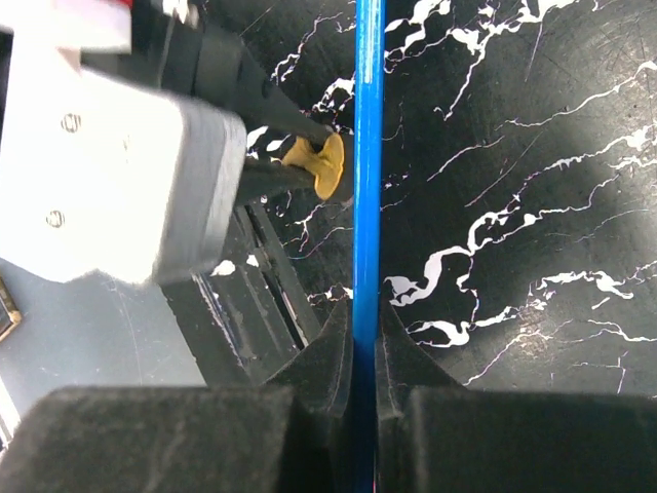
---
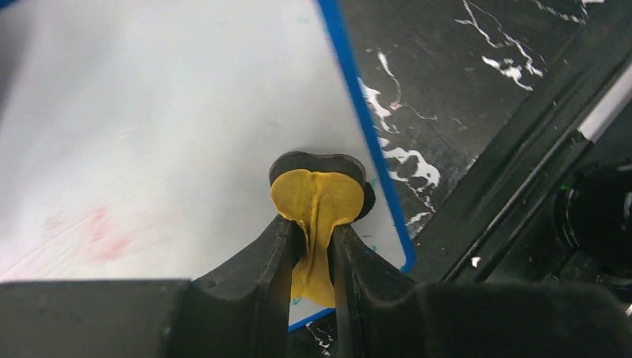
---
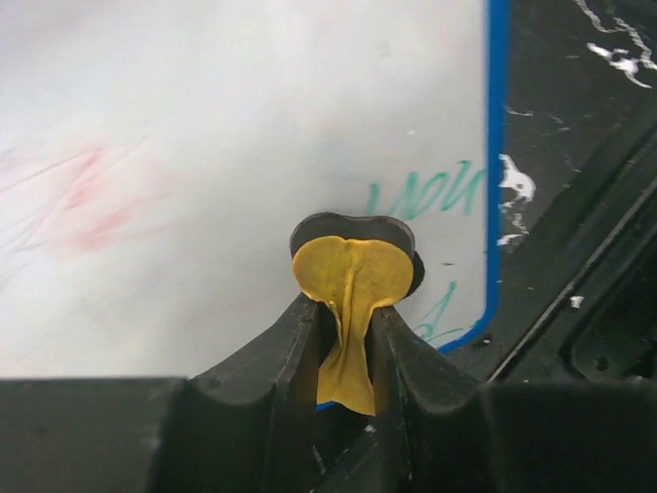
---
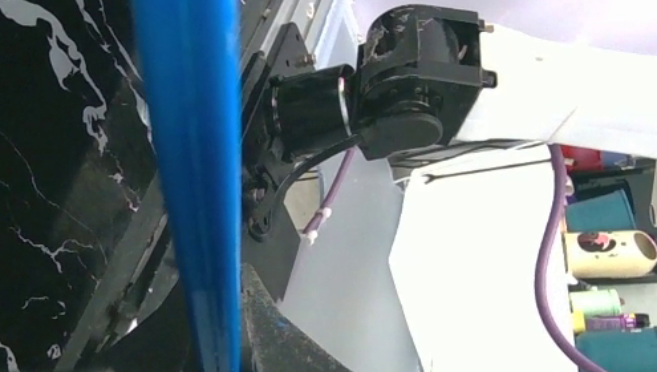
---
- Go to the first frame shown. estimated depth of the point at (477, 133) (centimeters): 26.2
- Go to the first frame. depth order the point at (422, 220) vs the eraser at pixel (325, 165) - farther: point at (422, 220)
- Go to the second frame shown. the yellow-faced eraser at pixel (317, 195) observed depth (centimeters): 12.4
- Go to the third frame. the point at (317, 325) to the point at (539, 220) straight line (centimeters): 14.5
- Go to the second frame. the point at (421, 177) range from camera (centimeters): 22.5
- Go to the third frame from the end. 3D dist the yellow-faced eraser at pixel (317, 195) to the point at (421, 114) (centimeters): 13.5
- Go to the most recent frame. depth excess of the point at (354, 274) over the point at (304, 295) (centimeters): 12.3
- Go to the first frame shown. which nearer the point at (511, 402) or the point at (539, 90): point at (511, 402)
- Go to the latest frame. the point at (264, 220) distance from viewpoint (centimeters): 40.4
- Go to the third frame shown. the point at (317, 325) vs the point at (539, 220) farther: point at (539, 220)
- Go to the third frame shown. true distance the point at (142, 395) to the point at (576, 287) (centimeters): 22.4
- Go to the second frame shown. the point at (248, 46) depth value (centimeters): 9.9
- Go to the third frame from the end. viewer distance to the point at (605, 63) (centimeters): 22.2
